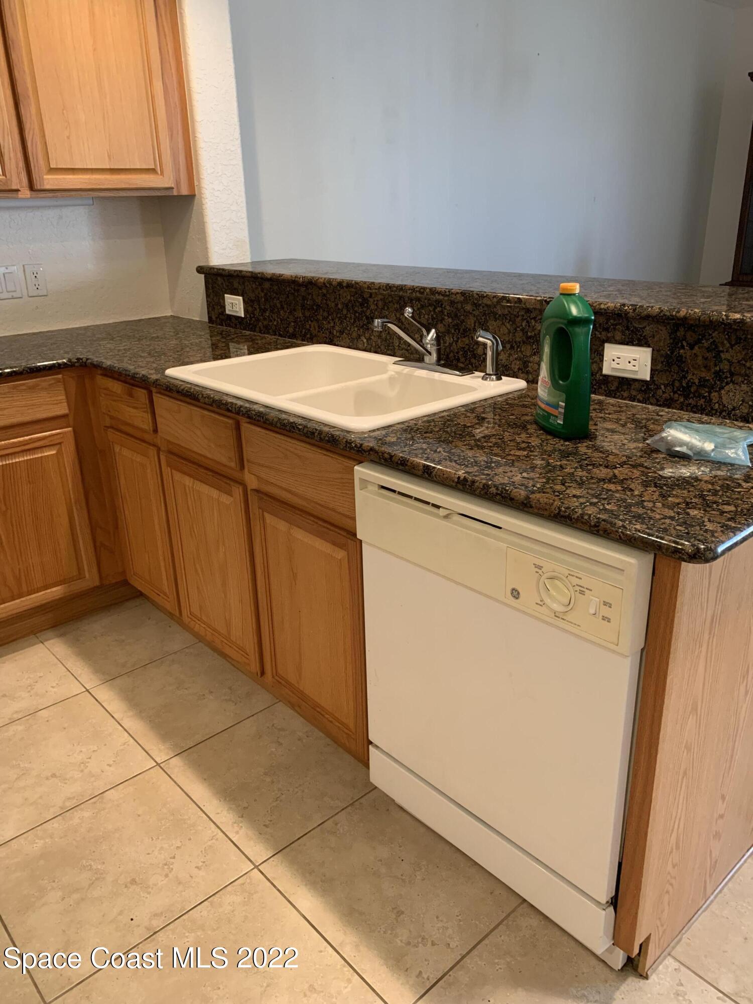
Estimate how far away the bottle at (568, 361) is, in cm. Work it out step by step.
Endpoints: (567, 282), (561, 438)
Actual span ≈ 30.3 cm
Span in the image = √((567 − 561)² + (438 − 282)²) = 156 px
Focal length ≈ 750 px
Depth = focal length × actual span ÷ span in the image = 750 × 30.3 ÷ 156 = 145.7 cm
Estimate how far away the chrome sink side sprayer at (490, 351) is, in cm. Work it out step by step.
Endpoints: (483, 329), (493, 381)
Actual span ≈ 12.7 cm
Span in the image = √((493 − 483)² + (381 − 329)²) = 53 px
Depth = focal length × actual span ÷ span in the image = 750 × 12.7 ÷ 53 = 179.7 cm
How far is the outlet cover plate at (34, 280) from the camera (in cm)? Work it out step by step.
Endpoints: (32, 264), (37, 296)
Actual span ≈ 12.4 cm
Span in the image = √((37 − 32)² + (296 − 264)²) = 32 px
Depth = focal length × actual span ÷ span in the image = 750 × 12.4 ÷ 32 = 290.6 cm
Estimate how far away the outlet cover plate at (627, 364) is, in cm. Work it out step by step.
Endpoints: (603, 359), (651, 364)
Actual span ≈ 10.8 cm
Span in the image = √((651 − 603)² + (364 − 359)²) = 48 px
Depth = focal length × actual span ÷ span in the image = 750 × 10.8 ÷ 48 = 168.8 cm
